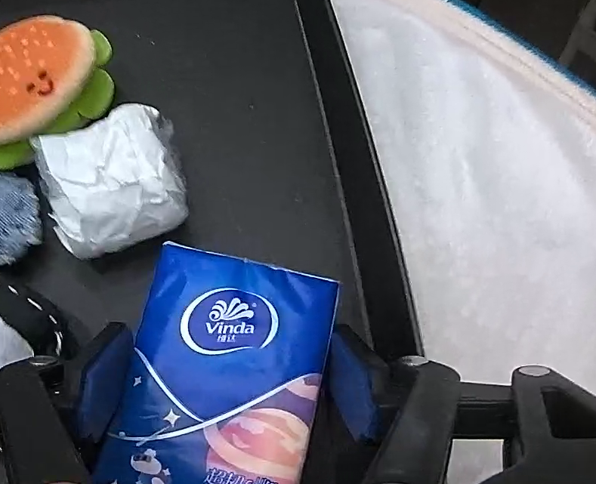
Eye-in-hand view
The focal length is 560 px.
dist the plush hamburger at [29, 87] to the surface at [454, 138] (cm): 15
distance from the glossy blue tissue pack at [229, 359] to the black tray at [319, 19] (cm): 13
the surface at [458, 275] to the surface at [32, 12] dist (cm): 21
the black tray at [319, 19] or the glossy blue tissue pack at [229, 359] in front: glossy blue tissue pack
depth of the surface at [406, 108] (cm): 20
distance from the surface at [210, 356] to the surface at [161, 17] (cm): 16
